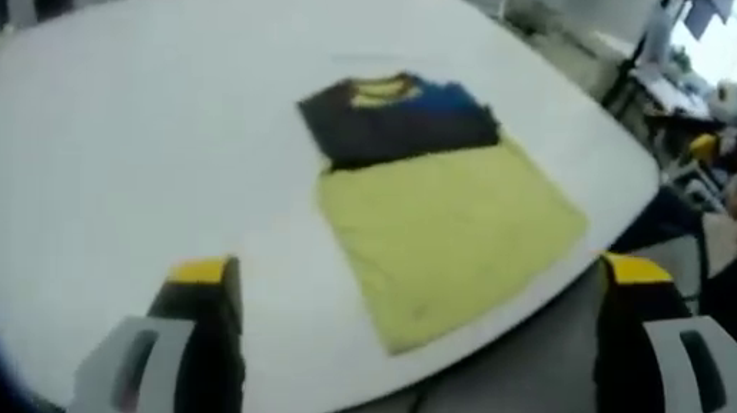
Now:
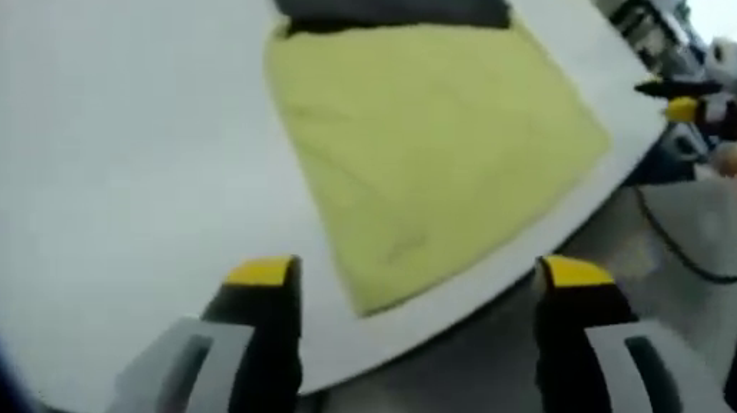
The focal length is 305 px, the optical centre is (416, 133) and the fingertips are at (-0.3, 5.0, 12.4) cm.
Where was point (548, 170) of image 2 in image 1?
[528, 256]
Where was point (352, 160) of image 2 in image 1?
[383, 261]
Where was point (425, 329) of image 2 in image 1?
[436, 364]
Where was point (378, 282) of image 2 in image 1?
[401, 334]
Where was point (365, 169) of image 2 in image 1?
[391, 266]
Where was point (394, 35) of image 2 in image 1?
[408, 166]
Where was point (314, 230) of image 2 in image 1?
[357, 303]
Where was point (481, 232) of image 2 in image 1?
[475, 301]
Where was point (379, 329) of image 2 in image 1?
[404, 364]
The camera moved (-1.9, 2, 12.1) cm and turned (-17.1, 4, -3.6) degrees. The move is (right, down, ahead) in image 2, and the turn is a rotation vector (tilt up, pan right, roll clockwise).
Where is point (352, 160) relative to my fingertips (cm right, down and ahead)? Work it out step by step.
Same point in image 1: (383, 261)
Lens distortion: small
With the camera's turn undone = (383, 261) rotated by (17.1, -4, 3.6) degrees = (360, 161)
Shift in x = 360 - 352 = 8 px, too small to triangulate
Depth by eye: about 21.4 cm
Right of the camera = (x - centre x) * depth / focal length = (352 - 416) * 21.4 / 305 = -4.5 cm
Down from the camera = (y - centre y) * depth / focal length = (160 - 133) * 21.4 / 305 = 1.9 cm
Offset = (right, down, depth) - fingertips = (-4.5, 1.9, 21.4) - (-0.3, 5.0, 12.4) = (-4.2, -3.1, 9.0) cm
Between the fingers? no
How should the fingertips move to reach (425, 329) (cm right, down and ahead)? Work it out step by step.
Same point in image 1: (436, 364)
Lens distortion: too large to triangulate
Depth by eye: about 17.0 cm
Right of the camera: about 0.6 cm
Down from the camera: about 12.9 cm
Offset = (right, down, depth) - fingertips = (0.6, 12.9, 17.0) - (-0.3, 5.0, 12.4) = (0.9, 7.9, 4.6) cm
Between the fingers? no
